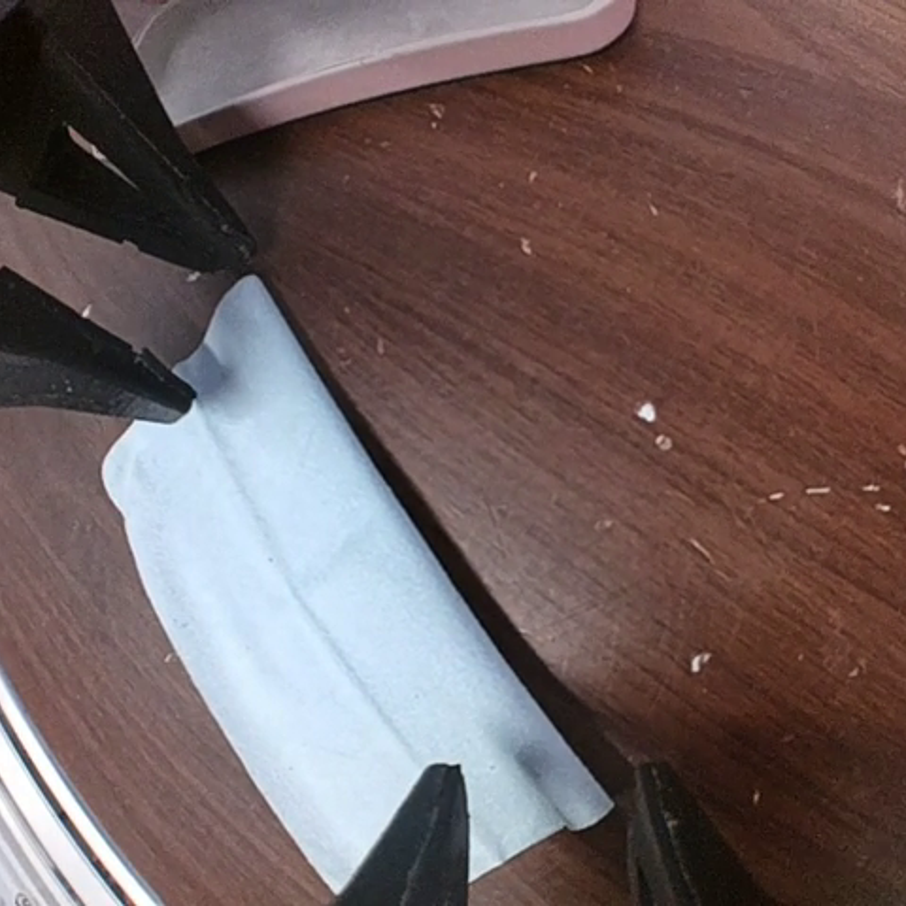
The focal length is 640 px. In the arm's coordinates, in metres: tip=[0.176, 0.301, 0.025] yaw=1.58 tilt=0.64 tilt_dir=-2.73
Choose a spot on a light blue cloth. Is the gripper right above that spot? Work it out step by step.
Light blue cloth: at (325, 637)
Where the gripper would land: (566, 769)
Offset right in the image ≈ -0.051 m
Offset up in the image ≈ 0.021 m
Image right, in the arm's axes = (cos(yaw), sin(yaw)) = (cos(1.58), sin(1.58)) = (-0.009, 1.000)
Image up, in the arm's axes = (-sin(yaw), cos(yaw)) = (-1.000, -0.009)
Move = offset right × image right + offset up × image up = -0.051 × (-0.009, 1.000) + 0.021 × (-1.000, -0.009) = (-0.021, -0.051) m
Goal = tip + move = (0.176, 0.301) + (-0.021, -0.051) = (0.155, 0.250) m
Distance to move = √((-0.021)² + (-0.051)²) = 0.055 m
Lined up (within 0.02 m)? 0.055 ≥ 0.02, so no
